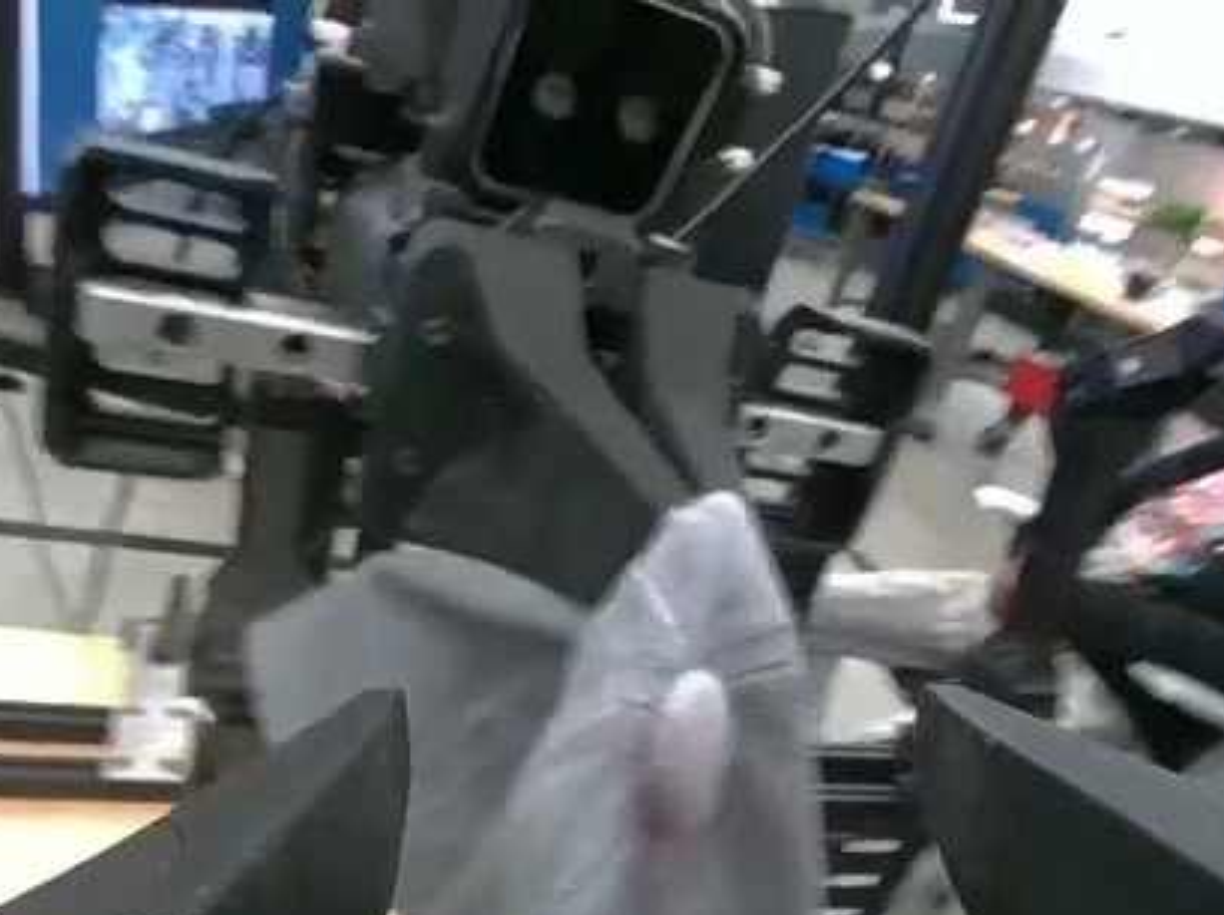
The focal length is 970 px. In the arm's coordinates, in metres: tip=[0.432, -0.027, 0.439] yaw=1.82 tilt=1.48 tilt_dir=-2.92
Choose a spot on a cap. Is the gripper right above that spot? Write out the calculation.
Cap: at (689, 719)
Spot straight below the gripper: (651, 717)
Error right in the picture ≈ 0.002 m
Error up in the picture ≈ -0.005 m
Picture right, in the arm's axes = (cos(yaw), sin(yaw)) = (cos(1.82), sin(1.82)) = (-0.247, 0.969)
Picture up, in the arm's axes = (-sin(yaw), cos(yaw)) = (-0.969, -0.247)
Move = error right × picture right + error up × picture up = 0.002 × (-0.247, 0.969) + (-0.005) × (-0.969, -0.247) = (0.004, 0.003) m
Goal = tip + move = (0.432, -0.027) + (0.004, 0.003) = (0.436, -0.024) m
Distance to move = √(0.004² + 0.003²) = 0.005 m
Lined up (within 0.02 m)? 0.005 < 0.02, so yes
